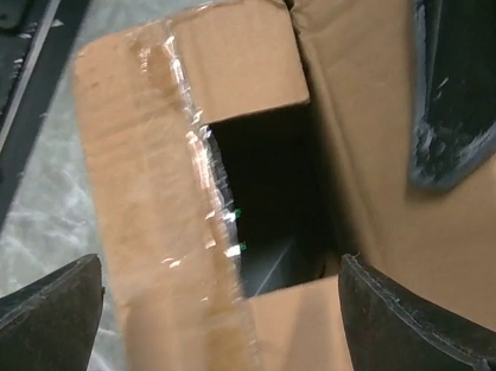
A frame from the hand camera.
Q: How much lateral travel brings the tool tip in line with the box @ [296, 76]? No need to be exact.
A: right by 3cm
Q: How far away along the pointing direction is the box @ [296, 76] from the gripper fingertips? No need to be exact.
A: approximately 8cm
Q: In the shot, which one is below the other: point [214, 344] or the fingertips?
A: point [214, 344]
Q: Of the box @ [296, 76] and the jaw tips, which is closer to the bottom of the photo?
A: the jaw tips
